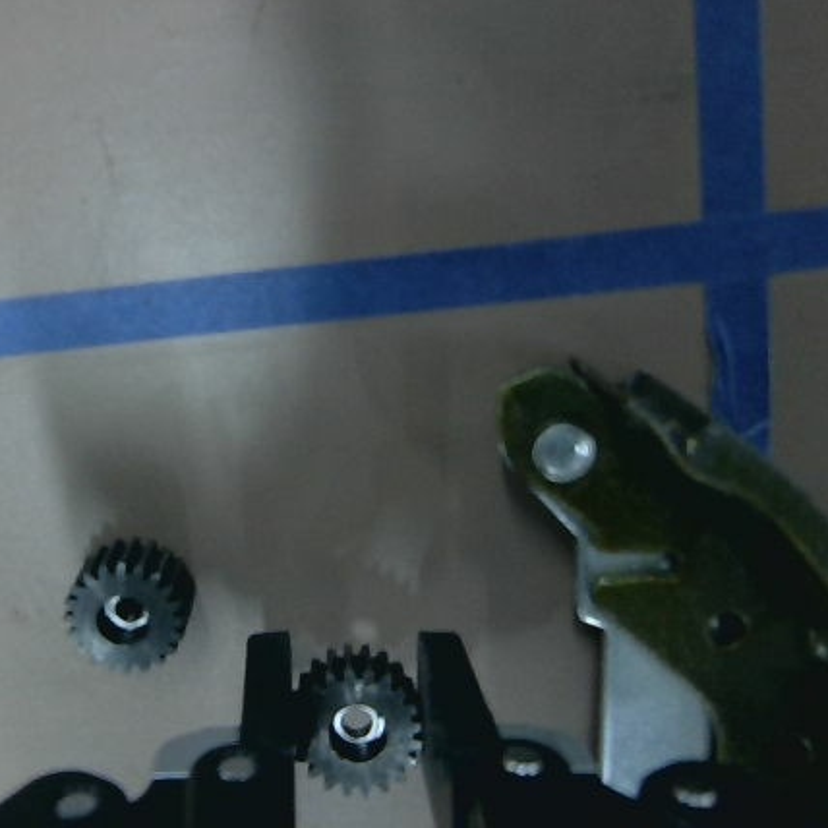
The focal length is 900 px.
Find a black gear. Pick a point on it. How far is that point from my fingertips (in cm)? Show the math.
Where the fingertips would meet: pixel (353, 689), depth: about 16.0 cm
Black gear: pixel (130, 600), depth: about 16.0 cm
Forward = object depth - fingertip depth = 16.0 - 16.0 = 0.0 cm
Right of the fingertips: about -4.0 cm
Down from the fingertips: about -1.6 cm
Straight-line distance = sqrt(forward^2 + right^2 + down^2) = sqrt(0.0^2 + (-4.0)^2 + (-1.6)^2) = 4.3 cm
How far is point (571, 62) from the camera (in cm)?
14.3
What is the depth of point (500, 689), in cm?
16.9
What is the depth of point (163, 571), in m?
0.158
